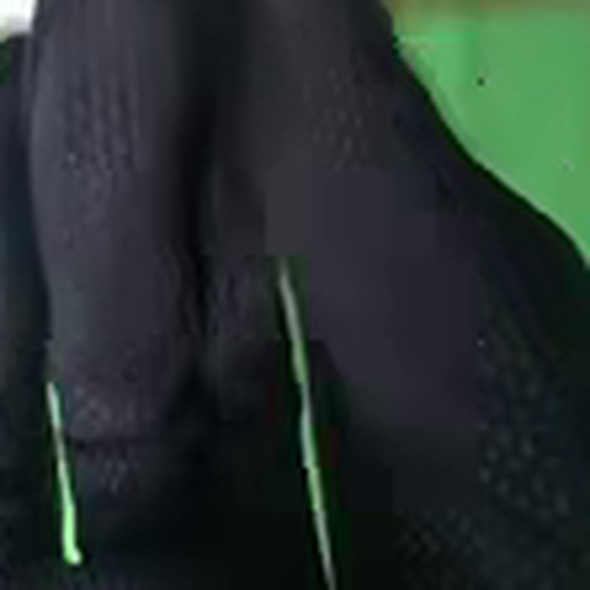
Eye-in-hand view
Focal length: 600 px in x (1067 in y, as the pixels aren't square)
**i need the depth for the spot at (566,162)
Roughly is fine.**
Around 1.4 m.

**Estimate the distance that separates the spot at (523,156) and the spot at (470,61). Roughly is fine.**
Around 0.2 m.

**Along the viewing direction, how far away is the spot at (470,61)? Roughly is fine.**
Around 1.3 m.

**quick q: the spot at (518,55) under 0.7 m from the cam? Return a boolean.**
False

**The spot at (523,156): more than 3 m from the lens or not? Return a boolean.**
False

